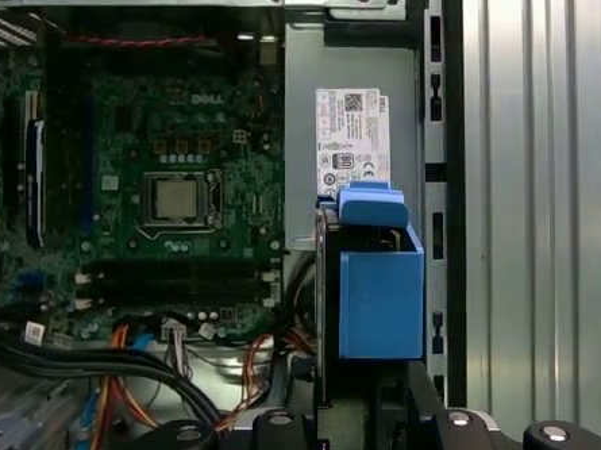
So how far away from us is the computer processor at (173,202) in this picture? 44.0 cm
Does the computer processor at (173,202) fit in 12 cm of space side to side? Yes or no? yes
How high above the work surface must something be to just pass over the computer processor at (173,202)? 2.3 cm
